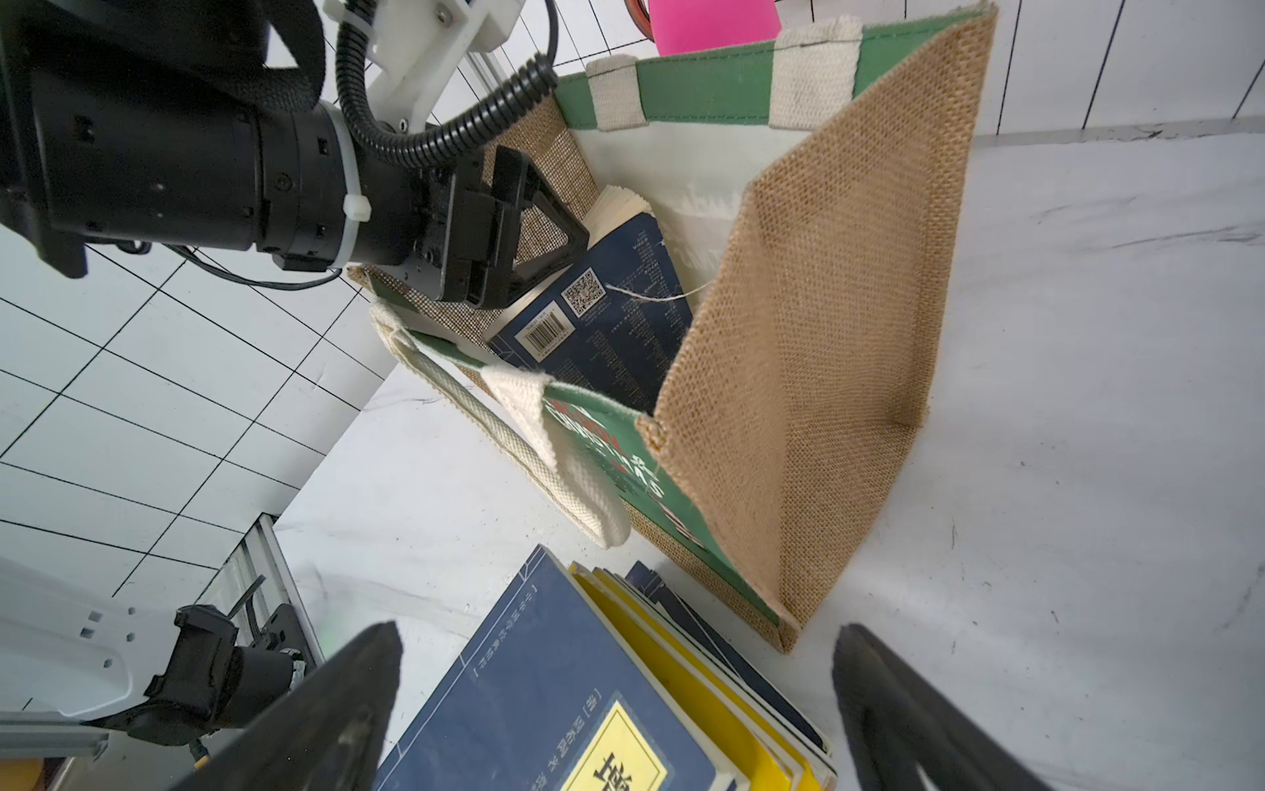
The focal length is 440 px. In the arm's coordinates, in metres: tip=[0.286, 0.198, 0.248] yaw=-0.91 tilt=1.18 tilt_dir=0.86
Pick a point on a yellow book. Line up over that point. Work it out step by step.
Yellow book: at (731, 729)
Spot straight below the gripper: (751, 711)
Offset right in the image ~ -0.007 m
Offset up in the image ~ -0.006 m
Image right, in the arm's axes = (cos(yaw), sin(yaw)) = (cos(-0.91), sin(-0.91)) = (0.614, -0.790)
Image up, in the arm's axes = (-sin(yaw), cos(yaw)) = (0.790, 0.614)
Move = offset right * image right + offset up * image up = -0.007 * (0.614, -0.790) + (-0.006) * (0.790, 0.614) = (-0.009, 0.002) m
Goal = tip + move = (0.286, 0.198) + (-0.009, 0.002) = (0.277, 0.200) m
Length of the move = sqrt((-0.009)**2 + 0.002**2) = 0.009 m
Lined up to begin with (within 0.02 m)? 0.009 < 0.02, so yes
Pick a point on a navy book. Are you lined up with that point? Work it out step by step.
Navy book: at (547, 712)
Spot straight below the gripper: (751, 711)
Offset right in the image ~ -0.080 m
Offset up in the image ~ -0.001 m
Image right, in the arm's axes = (cos(yaw), sin(yaw)) = (cos(-0.91), sin(-0.91)) = (0.614, -0.790)
Image up, in the arm's axes = (-sin(yaw), cos(yaw)) = (0.790, 0.614)
Move = offset right * image right + offset up * image up = -0.080 * (0.614, -0.790) + (-0.001) * (0.790, 0.614) = (-0.050, 0.063) m
Goal = tip + move = (0.286, 0.198) + (-0.050, 0.063) = (0.236, 0.261) m
Length of the move = sqrt((-0.050)**2 + 0.063**2) = 0.080 m
Lined up (within 0.02 m)? 0.080 >= 0.02, so no
